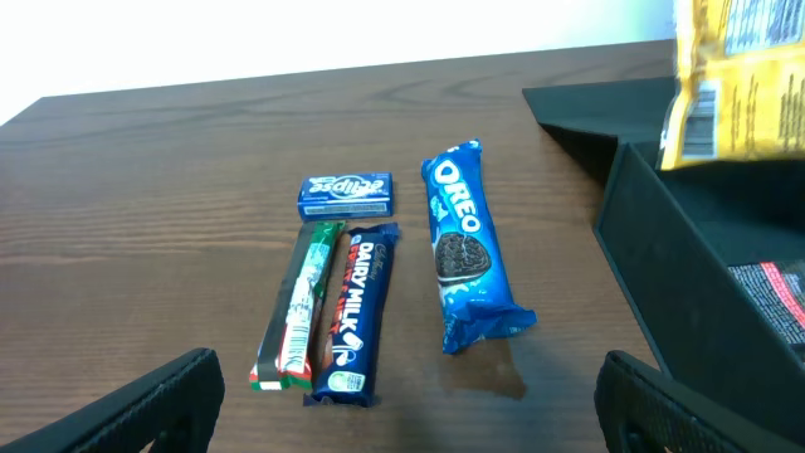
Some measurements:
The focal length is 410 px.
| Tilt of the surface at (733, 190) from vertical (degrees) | 1° |
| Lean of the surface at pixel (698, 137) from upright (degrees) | 24° |
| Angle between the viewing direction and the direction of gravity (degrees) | 47° |
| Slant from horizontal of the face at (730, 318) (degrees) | 90° |
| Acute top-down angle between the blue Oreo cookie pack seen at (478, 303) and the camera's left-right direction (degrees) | 86° |
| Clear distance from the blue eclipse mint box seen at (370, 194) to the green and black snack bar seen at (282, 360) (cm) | 2.1 cm |
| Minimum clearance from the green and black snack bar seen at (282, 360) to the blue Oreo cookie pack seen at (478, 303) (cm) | 6.5 cm |
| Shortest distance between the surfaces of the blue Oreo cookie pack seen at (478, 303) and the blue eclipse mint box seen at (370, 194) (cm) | 2.6 cm |
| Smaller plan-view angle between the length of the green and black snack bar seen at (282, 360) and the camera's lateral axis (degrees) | 86° |
